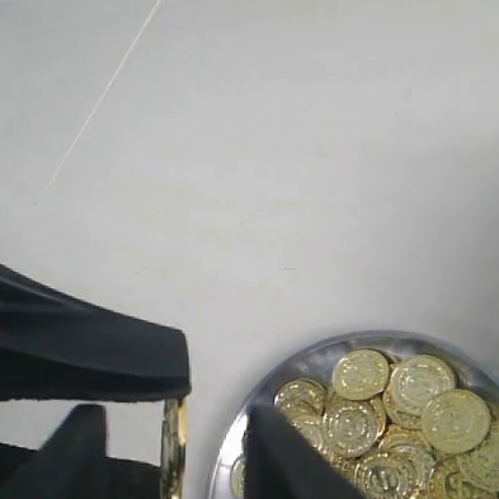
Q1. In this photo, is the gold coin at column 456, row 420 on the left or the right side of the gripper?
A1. right

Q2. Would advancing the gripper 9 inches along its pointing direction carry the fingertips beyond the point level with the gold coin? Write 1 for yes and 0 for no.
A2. 1

